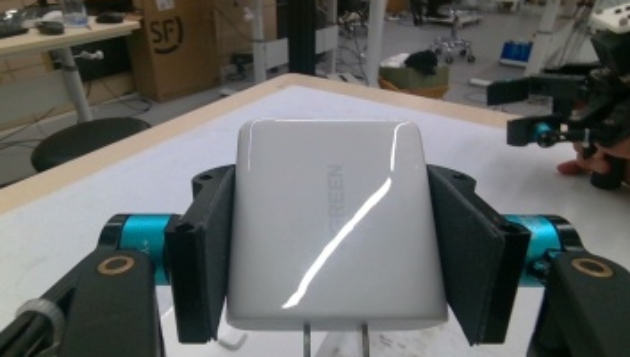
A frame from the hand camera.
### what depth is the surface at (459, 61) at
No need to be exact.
It's 345 centimetres away.

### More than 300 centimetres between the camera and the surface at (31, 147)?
no

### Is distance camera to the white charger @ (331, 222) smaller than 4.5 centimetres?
no

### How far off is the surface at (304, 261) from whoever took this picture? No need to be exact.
Roughly 8 centimetres from the viewpoint.

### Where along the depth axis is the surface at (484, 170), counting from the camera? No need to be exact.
Maybe 42 centimetres.

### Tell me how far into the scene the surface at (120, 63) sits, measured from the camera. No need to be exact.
Maybe 249 centimetres.

